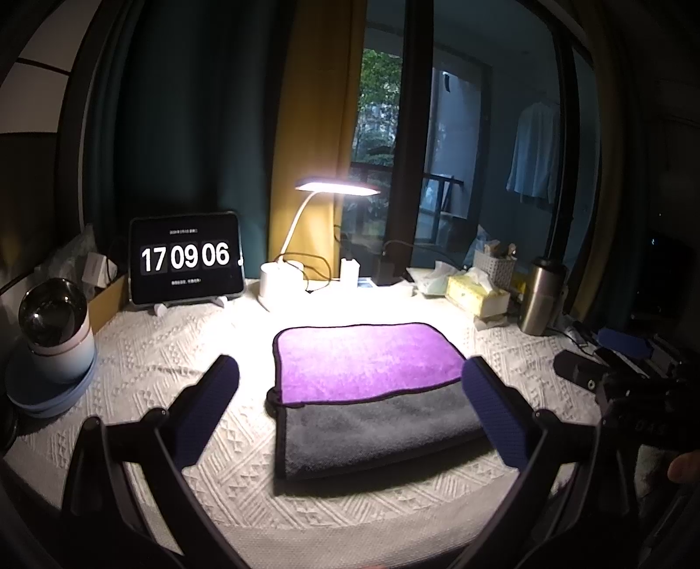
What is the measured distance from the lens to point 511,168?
177.6cm

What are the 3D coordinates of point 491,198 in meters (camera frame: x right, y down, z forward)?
(1.268, -0.745, 2.054)

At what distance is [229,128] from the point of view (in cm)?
44.5

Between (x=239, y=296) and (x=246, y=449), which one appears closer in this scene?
(x=246, y=449)

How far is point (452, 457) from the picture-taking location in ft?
0.775

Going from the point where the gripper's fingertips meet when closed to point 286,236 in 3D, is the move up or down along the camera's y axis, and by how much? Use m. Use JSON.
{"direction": "up", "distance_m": 0.136}

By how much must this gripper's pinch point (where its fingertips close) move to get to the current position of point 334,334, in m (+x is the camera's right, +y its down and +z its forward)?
(-0.024, 0.054, 0.325)

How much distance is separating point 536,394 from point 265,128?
692 millimetres

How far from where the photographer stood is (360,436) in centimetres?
24.5

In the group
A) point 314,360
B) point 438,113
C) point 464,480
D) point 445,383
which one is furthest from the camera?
point 438,113

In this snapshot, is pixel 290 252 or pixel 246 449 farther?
pixel 290 252

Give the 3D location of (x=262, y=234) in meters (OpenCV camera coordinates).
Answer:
(-0.194, -0.109, 0.581)

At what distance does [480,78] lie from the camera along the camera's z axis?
5.689ft

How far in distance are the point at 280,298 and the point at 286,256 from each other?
0.355 feet

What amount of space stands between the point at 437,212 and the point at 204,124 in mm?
2301

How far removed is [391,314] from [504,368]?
0.254 m

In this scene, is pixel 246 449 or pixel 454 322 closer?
pixel 246 449

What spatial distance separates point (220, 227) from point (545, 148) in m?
2.013

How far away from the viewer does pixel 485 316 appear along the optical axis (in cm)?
51.4

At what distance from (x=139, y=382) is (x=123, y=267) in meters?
0.289

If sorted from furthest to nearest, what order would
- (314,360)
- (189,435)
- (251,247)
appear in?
1. (251,247)
2. (314,360)
3. (189,435)

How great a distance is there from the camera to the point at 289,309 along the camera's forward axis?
1.717ft

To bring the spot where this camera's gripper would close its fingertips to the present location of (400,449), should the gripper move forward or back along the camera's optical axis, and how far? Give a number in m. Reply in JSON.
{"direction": "forward", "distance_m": 0.096}

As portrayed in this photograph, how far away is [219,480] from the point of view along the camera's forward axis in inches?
7.19

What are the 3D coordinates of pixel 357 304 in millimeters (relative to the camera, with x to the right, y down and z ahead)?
(19, 47, 574)

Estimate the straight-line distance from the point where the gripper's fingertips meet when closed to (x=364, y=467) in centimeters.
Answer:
16.6

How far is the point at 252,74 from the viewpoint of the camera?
1.293ft
